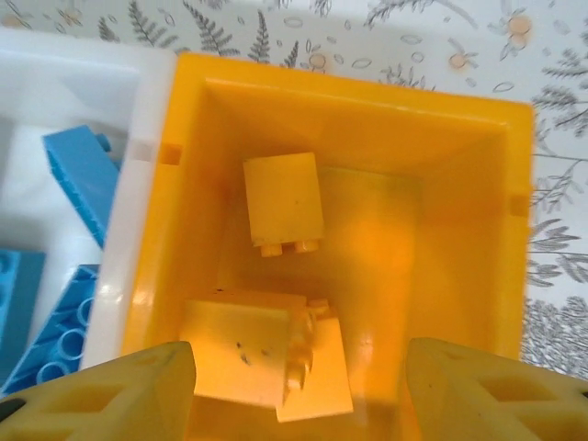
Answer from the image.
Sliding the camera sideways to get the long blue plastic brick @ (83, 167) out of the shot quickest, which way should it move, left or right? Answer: right
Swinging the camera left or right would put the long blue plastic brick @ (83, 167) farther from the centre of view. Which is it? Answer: right
